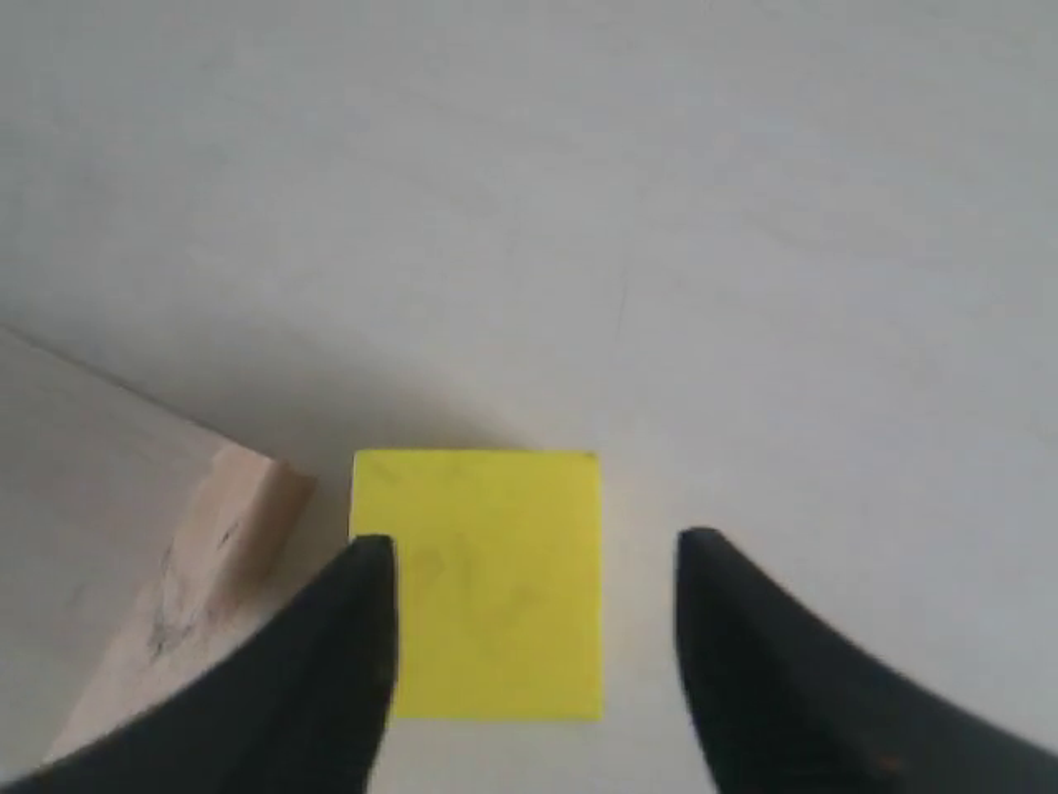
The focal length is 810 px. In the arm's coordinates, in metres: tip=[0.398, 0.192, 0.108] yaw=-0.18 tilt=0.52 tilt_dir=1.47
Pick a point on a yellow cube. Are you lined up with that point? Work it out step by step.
Yellow cube: pixel (498, 536)
Where the gripper would land: (539, 559)
Gap right in the image ≈ -0.010 m
Gap up in the image ≈ 0.004 m
Image right, in the arm's axes = (cos(yaw), sin(yaw)) = (cos(-0.18), sin(-0.18)) = (0.984, -0.179)
Image up, in the arm's axes = (-sin(yaw), cos(yaw)) = (0.179, 0.984)
Move = gap right × image right + gap up × image up = -0.010 × (0.984, -0.179) + 0.004 × (0.179, 0.984) = (-0.009, 0.006) m
Goal = tip + move = (0.398, 0.192) + (-0.009, 0.006) = (0.389, 0.198) m
Distance to move = √((-0.009)² + 0.006²) = 0.011 m
Lined up (within 0.02 m)? 0.011 < 0.02, so yes
